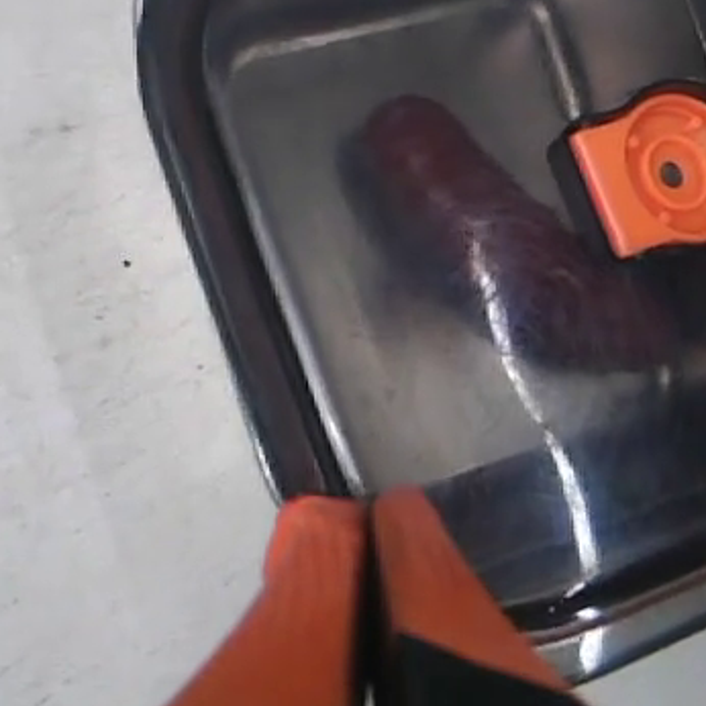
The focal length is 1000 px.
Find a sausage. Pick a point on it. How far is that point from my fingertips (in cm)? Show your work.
Where the fingertips would meet: pixel (369, 571), depth: about 12.0 cm
Sausage: pixel (492, 247), depth: about 24.0 cm
Ahead = object depth - fingertip depth = 24.0 - 12.0 = 12.0 cm
Right of the fingertips: about 3.1 cm
Down from the fingertips: about -4.5 cm
Total distance = sqrt(ahead^2 + right^2 + down^2) = sqrt(12.0^2 + 3.1^2 + (-4.5)^2) = 13.2 cm
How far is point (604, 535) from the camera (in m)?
0.25
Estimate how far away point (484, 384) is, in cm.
25.4
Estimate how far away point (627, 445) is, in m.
0.26
